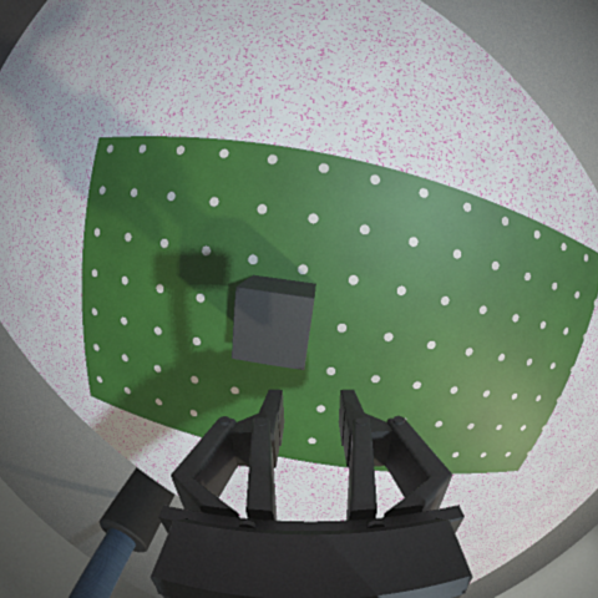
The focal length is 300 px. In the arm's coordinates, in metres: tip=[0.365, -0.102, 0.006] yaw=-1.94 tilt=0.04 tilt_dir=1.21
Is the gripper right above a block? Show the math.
Block: at (273, 322)
Spot straight below the gripper: (315, 343)
Error right in the picture: about -0.024 m
Error up in the picture: about 0.031 m
Picture right, in the arm's axes = (cos(yaw), sin(yaw)) = (cos(-1.94), sin(-1.94)) = (-0.361, -0.933)
Picture up, in the arm's axes = (-sin(yaw), cos(yaw)) = (0.933, -0.361)
Move = error right * picture right + error up * picture up = -0.024 * (-0.361, -0.933) + 0.031 * (0.933, -0.361) = (0.038, 0.011) m
Target = tip + move = (0.365, -0.102) + (0.038, 0.011) = (0.403, -0.091) m
Length of the move = sqrt(0.038^2 + 0.011^2) = 0.040 m
Lined up (within 0.02 m)? 0.040 >= 0.02, so no
